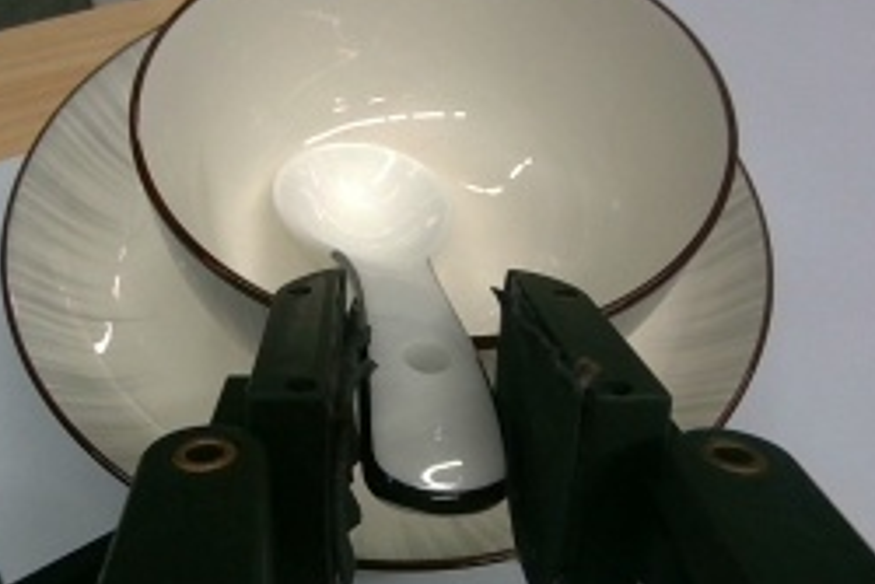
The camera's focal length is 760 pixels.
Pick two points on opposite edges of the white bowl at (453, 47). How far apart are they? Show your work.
True span ≈ 11.1 cm
Opposite edges: (137, 77), (731, 174)
Span in pixels = √((731 − 137)² + (174 − 77)²) = 602 px
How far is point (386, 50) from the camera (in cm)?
18.5
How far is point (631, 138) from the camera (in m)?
0.163
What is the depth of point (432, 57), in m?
0.186
